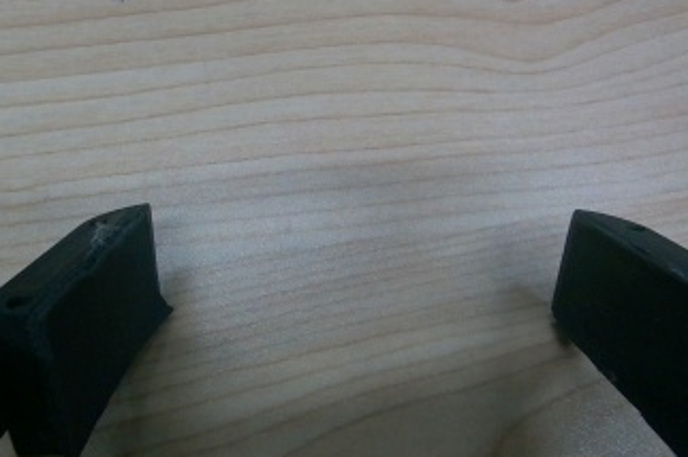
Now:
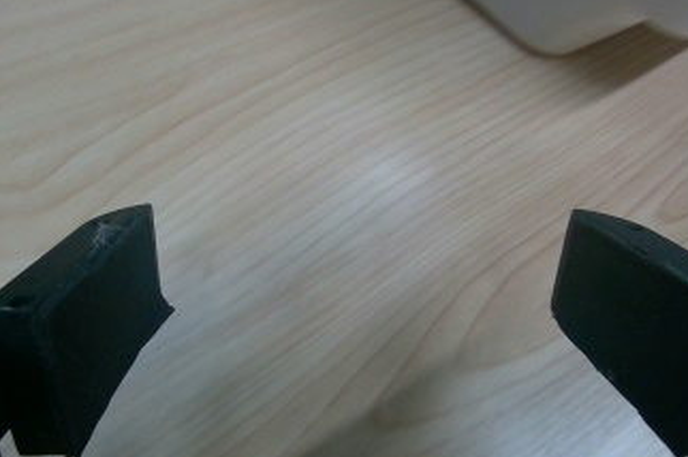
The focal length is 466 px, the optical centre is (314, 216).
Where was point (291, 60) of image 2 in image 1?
out of view
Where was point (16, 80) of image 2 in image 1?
out of view
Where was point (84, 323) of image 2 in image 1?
on the gripper
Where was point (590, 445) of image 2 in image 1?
out of view
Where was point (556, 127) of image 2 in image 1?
out of view
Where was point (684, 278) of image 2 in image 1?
on the gripper
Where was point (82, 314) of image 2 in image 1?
on the gripper
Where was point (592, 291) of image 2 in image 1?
on the gripper
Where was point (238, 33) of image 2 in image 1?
out of view
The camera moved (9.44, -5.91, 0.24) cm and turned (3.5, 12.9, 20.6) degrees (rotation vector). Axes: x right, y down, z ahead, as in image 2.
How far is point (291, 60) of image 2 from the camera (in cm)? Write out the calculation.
Match in image 1: out of view, so can't triangulate
Estimated depth: about 18.4 cm
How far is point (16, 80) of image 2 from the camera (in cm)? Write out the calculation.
Match in image 1: out of view, so can't triangulate
Estimated depth: about 17.4 cm
